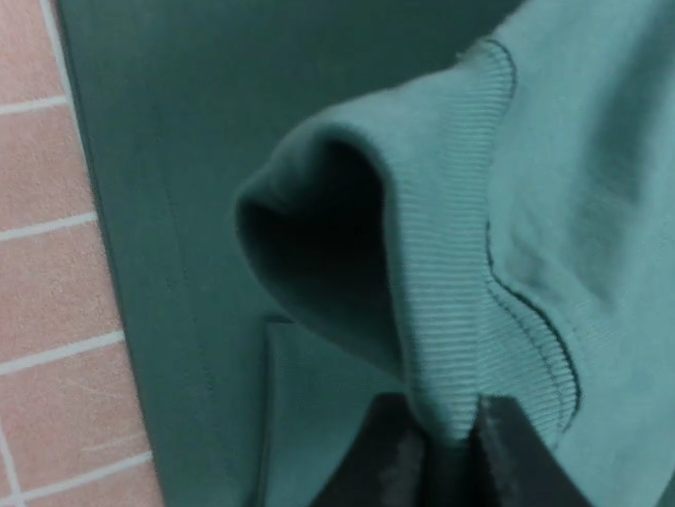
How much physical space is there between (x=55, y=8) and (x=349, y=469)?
254 millimetres

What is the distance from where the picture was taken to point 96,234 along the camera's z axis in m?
0.307

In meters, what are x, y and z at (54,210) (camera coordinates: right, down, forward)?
(-0.089, -0.014, 0.305)

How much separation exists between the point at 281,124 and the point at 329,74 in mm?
24

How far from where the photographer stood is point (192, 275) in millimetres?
308

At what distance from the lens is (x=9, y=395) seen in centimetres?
30.0

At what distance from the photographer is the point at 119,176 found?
0.304m

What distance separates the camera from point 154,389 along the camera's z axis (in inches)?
12.00

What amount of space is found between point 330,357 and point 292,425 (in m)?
0.025

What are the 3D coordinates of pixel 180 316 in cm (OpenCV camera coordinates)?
(-5.0, 2.0, 30.7)

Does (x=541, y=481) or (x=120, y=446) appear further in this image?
(x=120, y=446)

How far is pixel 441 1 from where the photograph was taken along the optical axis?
325 millimetres

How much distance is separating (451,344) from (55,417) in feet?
0.733

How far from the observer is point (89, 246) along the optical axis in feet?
1.004

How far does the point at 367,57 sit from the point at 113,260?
0.107m

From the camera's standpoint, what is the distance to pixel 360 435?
103 mm

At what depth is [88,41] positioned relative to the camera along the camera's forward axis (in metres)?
0.308

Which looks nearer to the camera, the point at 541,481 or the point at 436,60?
the point at 541,481

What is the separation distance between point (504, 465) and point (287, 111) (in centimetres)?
23.2

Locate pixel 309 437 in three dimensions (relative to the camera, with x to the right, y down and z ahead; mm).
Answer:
(-9, 60, 311)
